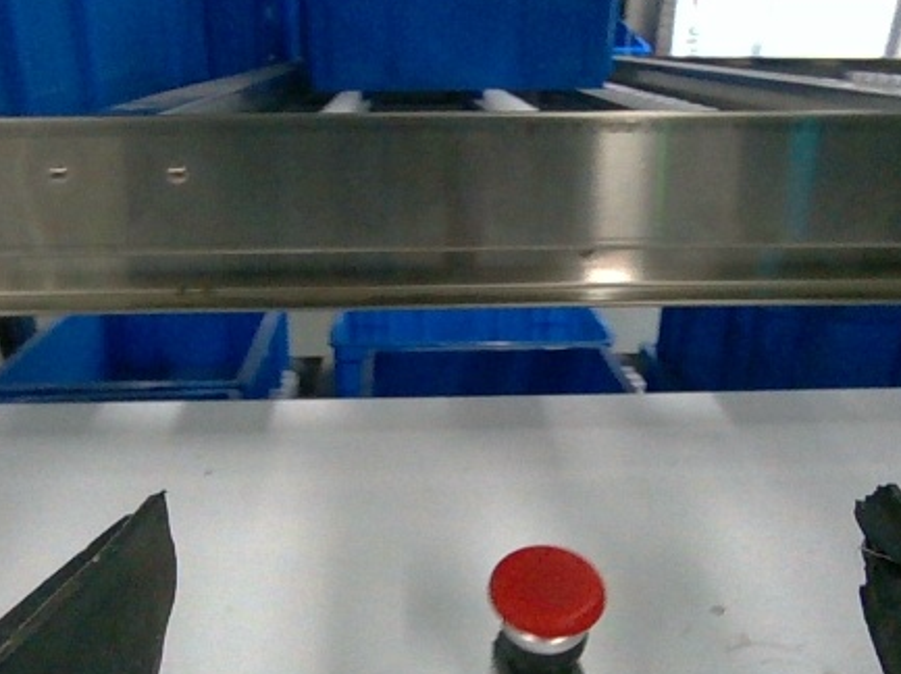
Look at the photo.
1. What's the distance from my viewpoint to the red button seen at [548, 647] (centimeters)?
About 26.7 cm.
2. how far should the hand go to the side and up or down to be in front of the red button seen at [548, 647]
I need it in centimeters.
Right by 2.8 cm / down by 14.6 cm.
